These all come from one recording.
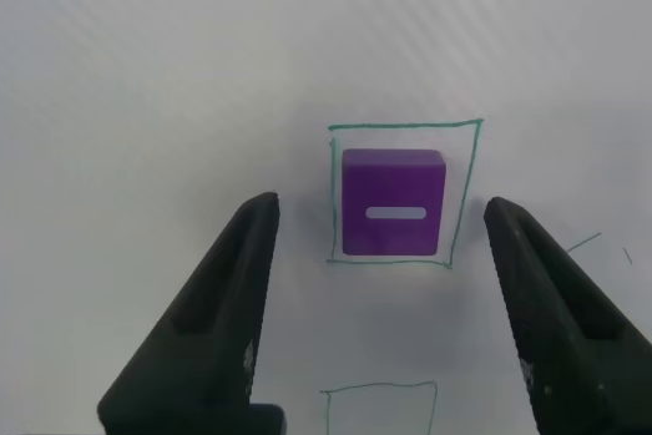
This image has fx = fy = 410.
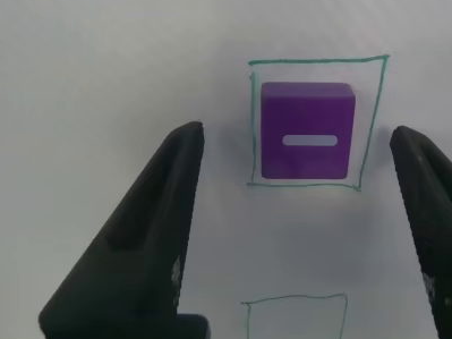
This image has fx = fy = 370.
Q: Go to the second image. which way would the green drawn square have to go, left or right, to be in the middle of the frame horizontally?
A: left
